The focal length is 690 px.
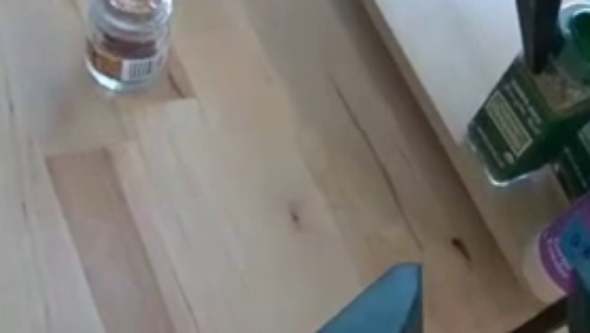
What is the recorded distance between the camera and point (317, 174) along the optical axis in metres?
0.411

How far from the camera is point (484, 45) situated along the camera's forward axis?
44.6 centimetres

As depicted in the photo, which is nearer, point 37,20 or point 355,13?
point 37,20

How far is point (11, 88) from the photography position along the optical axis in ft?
1.288

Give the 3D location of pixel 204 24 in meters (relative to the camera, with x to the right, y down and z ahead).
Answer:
(-0.054, -0.089, 0.450)

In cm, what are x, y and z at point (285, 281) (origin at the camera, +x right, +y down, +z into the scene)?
(-0.4, 6.1, 37.1)

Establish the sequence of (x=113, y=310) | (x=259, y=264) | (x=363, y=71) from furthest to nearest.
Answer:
1. (x=363, y=71)
2. (x=259, y=264)
3. (x=113, y=310)

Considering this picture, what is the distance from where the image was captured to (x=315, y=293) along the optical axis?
37.1 centimetres

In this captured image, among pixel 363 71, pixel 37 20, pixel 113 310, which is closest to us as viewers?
pixel 113 310

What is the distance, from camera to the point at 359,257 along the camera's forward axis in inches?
15.33

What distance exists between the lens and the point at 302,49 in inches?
18.12

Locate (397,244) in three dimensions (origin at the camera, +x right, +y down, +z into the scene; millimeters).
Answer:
(61, 46, 399)

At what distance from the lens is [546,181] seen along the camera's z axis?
39.4 cm

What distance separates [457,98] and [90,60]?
210 mm

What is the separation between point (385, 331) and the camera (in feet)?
0.256

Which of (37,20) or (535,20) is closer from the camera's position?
(535,20)

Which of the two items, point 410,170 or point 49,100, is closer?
point 49,100

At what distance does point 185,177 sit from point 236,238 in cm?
4.4

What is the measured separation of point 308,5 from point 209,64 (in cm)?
9.4

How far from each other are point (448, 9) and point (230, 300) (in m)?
0.241

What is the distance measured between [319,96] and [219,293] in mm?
148

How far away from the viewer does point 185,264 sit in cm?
36.3

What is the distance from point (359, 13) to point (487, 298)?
223 mm
